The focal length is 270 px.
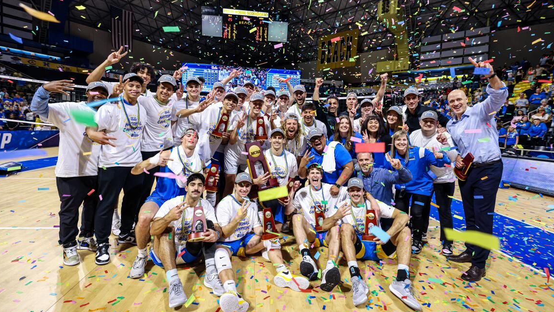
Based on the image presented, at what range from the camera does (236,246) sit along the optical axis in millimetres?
2970

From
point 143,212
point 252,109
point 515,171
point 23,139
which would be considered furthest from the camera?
point 23,139

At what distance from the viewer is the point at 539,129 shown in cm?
851

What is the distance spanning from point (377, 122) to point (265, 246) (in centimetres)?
219

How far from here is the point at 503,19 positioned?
52.7 feet

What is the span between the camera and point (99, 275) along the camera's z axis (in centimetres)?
266

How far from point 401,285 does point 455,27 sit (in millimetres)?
20574

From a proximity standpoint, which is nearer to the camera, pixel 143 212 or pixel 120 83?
pixel 143 212

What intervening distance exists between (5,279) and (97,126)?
1.61 meters

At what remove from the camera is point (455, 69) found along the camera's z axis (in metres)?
17.4

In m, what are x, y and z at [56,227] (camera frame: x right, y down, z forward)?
(-3.06, 0.99, 3.81)

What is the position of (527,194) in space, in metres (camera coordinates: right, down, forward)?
(6.38, 0.98, 6.95)

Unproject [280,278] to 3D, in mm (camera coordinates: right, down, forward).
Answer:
(29, 1150, 2573)

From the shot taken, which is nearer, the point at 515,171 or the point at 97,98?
the point at 97,98

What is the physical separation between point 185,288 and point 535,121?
438 inches

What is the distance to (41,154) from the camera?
32.8 feet

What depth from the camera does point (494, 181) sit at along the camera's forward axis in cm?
278

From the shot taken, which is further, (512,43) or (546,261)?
(512,43)

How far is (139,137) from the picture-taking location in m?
3.09

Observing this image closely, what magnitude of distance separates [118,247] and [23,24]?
63.3ft

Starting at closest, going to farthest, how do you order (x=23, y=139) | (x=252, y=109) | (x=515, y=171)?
(x=252, y=109) < (x=515, y=171) < (x=23, y=139)

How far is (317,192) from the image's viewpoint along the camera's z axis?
3.26 meters

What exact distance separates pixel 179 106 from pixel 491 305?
409cm
